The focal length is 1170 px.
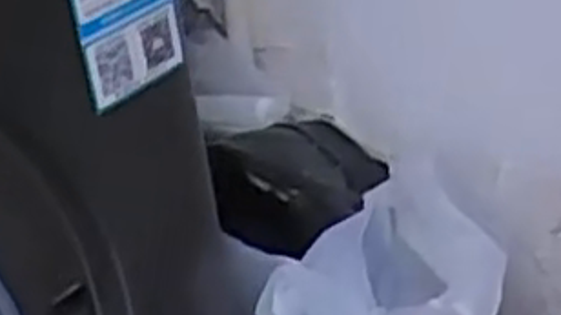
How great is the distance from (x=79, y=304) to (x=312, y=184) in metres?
0.207

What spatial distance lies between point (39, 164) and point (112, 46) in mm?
66

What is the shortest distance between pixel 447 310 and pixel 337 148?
15.5 cm

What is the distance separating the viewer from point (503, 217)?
94.0cm

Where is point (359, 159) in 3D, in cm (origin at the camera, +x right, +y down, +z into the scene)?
(5.7, 0.1, 83.6)

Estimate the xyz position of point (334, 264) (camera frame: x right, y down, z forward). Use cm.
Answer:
(3.3, 6.6, 71.3)

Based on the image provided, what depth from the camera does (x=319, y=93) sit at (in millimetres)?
1017

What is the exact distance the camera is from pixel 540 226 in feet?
2.993

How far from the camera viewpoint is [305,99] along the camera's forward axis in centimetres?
100.8

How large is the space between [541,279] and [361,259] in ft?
0.936

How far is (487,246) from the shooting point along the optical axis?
741 millimetres

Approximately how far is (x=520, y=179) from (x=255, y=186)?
240 millimetres

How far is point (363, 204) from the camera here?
2.449 feet

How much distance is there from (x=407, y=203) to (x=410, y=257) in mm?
38

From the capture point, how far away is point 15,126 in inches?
21.42

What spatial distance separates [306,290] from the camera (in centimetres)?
70.7

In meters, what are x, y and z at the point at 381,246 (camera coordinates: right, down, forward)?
(0.063, 0.056, 0.727)

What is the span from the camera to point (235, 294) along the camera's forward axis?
75.5cm

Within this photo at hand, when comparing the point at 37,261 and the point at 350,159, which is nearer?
the point at 37,261

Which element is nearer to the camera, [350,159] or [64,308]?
[64,308]
